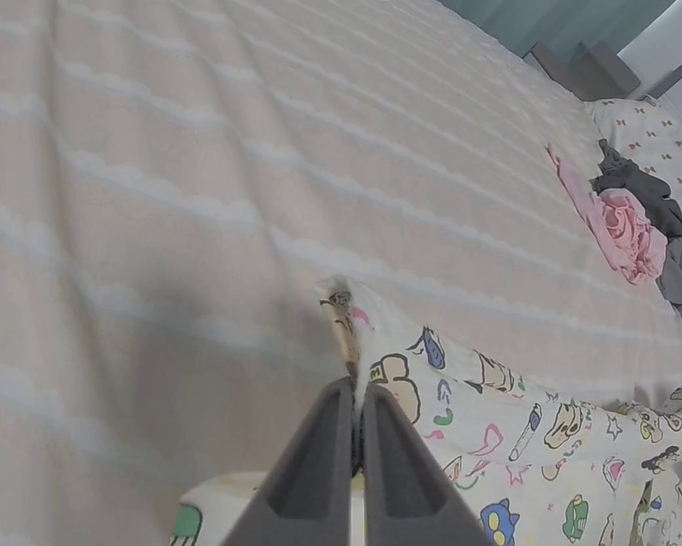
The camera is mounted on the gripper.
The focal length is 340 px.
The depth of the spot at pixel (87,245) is seventeen centimetres.
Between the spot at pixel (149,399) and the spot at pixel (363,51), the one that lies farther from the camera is the spot at pixel (363,51).
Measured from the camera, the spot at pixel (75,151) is eighteen centimetres away.
